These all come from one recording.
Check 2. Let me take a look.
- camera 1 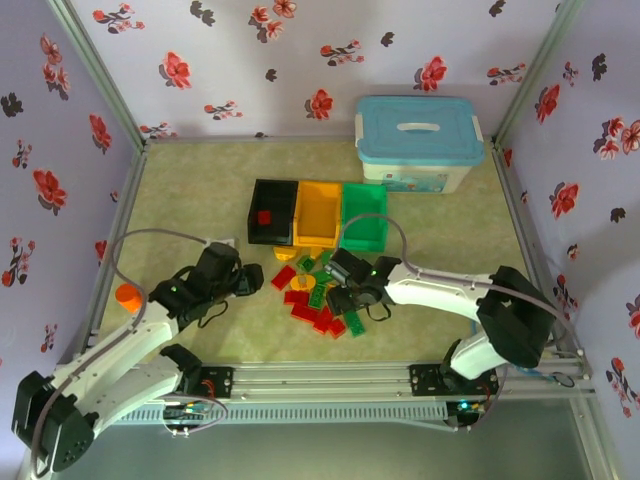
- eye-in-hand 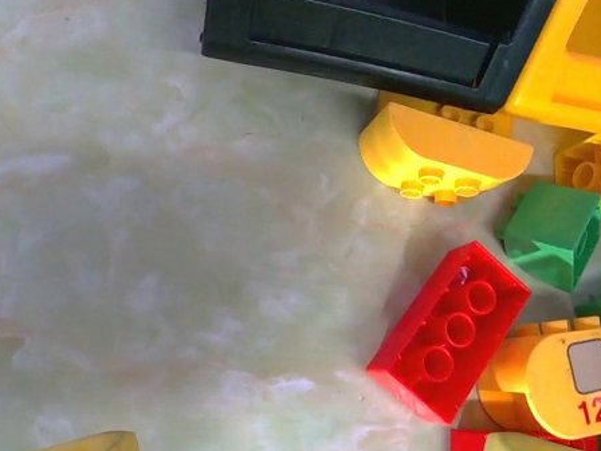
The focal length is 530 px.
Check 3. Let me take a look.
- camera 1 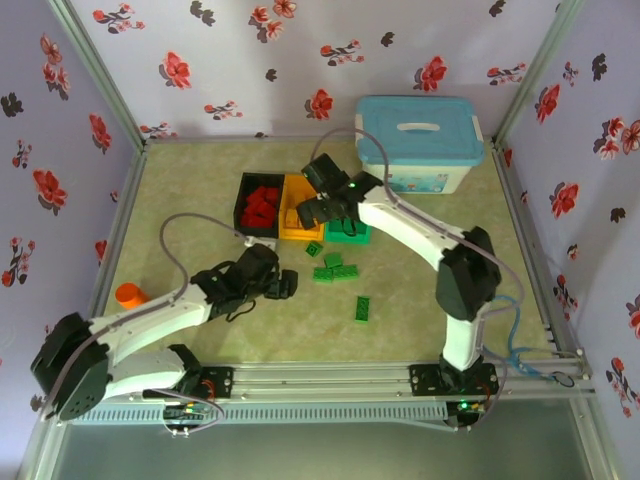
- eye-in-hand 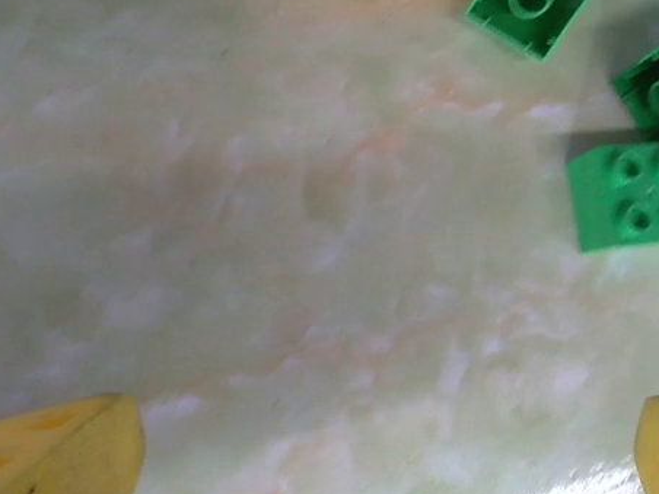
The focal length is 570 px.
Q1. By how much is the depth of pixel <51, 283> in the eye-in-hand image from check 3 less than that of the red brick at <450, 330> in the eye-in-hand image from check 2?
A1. 2.7 centimeters

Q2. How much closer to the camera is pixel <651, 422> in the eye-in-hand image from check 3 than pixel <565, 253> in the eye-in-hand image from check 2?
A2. 12.1 centimeters

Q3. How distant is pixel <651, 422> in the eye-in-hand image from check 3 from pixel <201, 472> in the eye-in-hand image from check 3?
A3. 12.2 centimeters

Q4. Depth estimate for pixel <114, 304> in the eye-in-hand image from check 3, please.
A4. 17.0 centimeters

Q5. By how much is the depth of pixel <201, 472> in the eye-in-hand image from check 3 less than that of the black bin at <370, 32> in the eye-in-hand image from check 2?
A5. 2.8 centimeters

